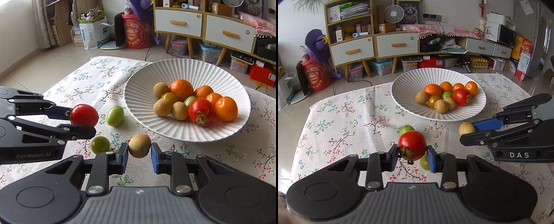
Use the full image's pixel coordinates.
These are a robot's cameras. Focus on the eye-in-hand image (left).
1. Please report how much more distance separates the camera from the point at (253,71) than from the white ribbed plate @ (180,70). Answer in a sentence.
Behind the white ribbed plate @ (180,70), at a greater camera distance, sits the point at (253,71), by 52.4 cm.
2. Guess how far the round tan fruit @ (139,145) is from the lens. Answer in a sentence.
The range from the camera to the round tan fruit @ (139,145) is 13.1 cm.
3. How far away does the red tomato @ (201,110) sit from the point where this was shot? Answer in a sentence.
The estimated depth of the red tomato @ (201,110) from the camera is 17.3 cm.
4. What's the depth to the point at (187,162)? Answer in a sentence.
In camera coordinates, the point at (187,162) has a depth of 8.5 cm.
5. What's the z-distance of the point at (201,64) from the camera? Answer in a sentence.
From the lens, the point at (201,64) is about 27.9 cm away.
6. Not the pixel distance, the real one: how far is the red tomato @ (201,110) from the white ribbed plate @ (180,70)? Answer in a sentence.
A string stretched from the red tomato @ (201,110) to the white ribbed plate @ (180,70) would measure 14.3 cm.
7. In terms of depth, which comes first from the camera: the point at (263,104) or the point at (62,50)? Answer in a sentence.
Of the point at (62,50) and the point at (263,104), the one nearer the lens is the point at (263,104).
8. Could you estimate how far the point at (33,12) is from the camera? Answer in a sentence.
The point at (33,12) sits 136.0 cm from the camera.
